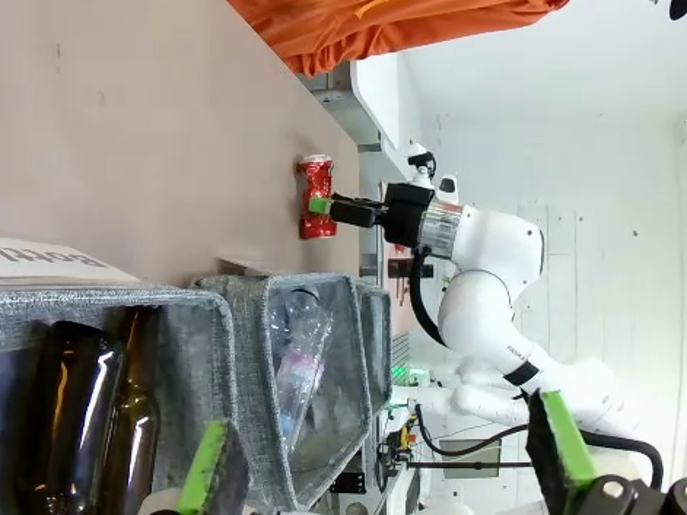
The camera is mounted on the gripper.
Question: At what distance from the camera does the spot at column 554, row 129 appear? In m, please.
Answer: 3.42

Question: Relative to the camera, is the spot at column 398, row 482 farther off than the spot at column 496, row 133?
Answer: no

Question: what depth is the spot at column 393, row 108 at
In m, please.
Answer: 1.68

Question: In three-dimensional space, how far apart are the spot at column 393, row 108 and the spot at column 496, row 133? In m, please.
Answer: 2.12

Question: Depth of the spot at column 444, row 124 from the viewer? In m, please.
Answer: 3.67

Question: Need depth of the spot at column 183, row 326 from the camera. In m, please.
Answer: 0.39

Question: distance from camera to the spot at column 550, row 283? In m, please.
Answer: 3.36

